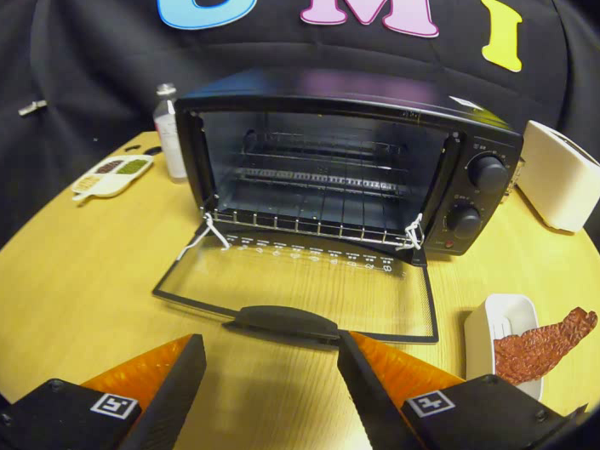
Q1. In this picture, how far from the camera is the door handle near x=287, y=321?
A1. 21.4cm

Q2. In this picture, how far from the camera is pixel x=206, y=430?
A2. 15.3cm

Q3. In this picture, how far from the camera is pixel x=217, y=162?
A3. 28.8cm

Q4. In this picture, how far from the camera is pixel x=31, y=211?
A4. 55.2cm

Q5. In this picture, how far from the camera is pixel x=242, y=242?
A5. 31.2cm

Q6. In this picture, how far from the camera is pixel x=328, y=264?
A6. 28.5cm

Q7. Let me know the depth of pixel x=161, y=37.
A7. 50.1cm

